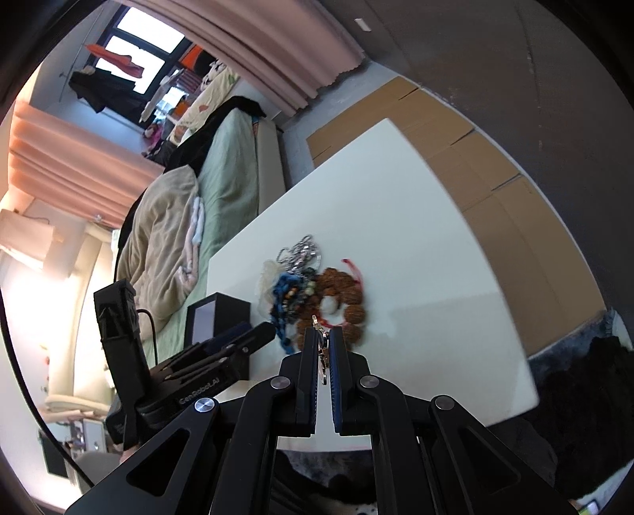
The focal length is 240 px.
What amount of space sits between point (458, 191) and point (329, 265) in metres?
0.599

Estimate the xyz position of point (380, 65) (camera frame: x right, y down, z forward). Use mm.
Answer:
(385, -1331, 1119)

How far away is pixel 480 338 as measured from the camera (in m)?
0.149

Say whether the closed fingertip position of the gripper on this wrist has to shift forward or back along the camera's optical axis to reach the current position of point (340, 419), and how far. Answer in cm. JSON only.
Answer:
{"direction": "back", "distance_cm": 6.4}

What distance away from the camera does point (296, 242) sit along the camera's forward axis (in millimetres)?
327

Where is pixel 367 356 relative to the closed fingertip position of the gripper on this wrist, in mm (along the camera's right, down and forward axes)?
(41, 40, 80)

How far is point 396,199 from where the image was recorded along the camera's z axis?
0.240 m

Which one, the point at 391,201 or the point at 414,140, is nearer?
the point at 391,201

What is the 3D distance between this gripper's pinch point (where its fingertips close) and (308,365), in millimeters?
40

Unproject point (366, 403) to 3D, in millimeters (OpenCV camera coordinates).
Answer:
(15, 44, 73)

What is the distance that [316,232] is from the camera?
1.008 feet

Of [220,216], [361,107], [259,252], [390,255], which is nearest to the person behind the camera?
[390,255]

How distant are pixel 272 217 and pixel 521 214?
639 mm

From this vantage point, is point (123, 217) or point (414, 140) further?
point (123, 217)

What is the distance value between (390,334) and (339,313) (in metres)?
0.061

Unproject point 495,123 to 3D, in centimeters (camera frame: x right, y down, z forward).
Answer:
(53.1, -45.4, 49.6)

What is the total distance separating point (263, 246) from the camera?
37.7 centimetres

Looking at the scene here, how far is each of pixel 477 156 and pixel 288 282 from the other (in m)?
0.755

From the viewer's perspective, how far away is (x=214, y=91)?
1235 mm

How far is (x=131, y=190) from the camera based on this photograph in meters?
1.617

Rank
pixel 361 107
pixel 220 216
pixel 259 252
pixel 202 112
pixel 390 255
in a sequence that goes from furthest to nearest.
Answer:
pixel 202 112, pixel 361 107, pixel 220 216, pixel 259 252, pixel 390 255

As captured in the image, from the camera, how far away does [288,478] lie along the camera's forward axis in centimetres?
38.5

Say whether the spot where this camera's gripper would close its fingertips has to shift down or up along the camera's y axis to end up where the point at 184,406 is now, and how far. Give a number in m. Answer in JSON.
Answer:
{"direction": "down", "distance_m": 0.054}

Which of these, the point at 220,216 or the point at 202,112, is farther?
the point at 202,112

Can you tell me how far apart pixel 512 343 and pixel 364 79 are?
5.405ft

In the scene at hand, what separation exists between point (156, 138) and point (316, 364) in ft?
9.379

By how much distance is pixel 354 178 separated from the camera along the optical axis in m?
0.293
